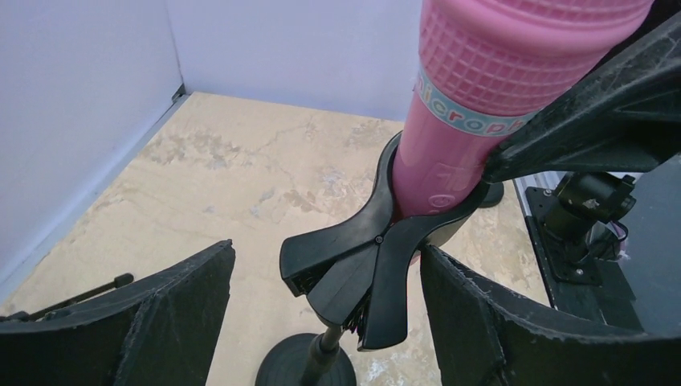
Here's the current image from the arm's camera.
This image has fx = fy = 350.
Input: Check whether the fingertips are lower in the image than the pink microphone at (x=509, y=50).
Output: Yes.
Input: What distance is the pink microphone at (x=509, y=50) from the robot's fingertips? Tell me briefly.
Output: Approximately 107 millimeters.
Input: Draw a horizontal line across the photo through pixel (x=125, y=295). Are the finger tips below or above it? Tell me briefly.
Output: In the photo, the finger tips are above pixel (x=125, y=295).
